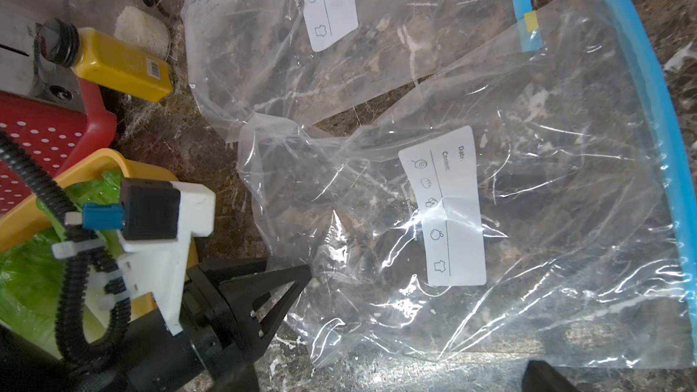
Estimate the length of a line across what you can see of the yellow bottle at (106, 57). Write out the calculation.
Physical size ≈ 5.3 cm
Endpoints: (96, 83), (115, 38)
Apparent size = √((115 − 96)² + (83 − 38)²) = 49 px
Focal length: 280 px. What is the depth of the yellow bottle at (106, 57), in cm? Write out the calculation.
Distance from the camera = focal length × physical size ÷ apparent size = 280 × 5.3 ÷ 49 = 30.3 cm
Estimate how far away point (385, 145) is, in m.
0.272
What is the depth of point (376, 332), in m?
0.277
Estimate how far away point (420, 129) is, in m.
0.259
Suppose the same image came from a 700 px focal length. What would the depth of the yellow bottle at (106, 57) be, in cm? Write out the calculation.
Distance from the camera = focal length × physical size ÷ apparent size = 700 × 5.3 ÷ 49 = 75.7 cm
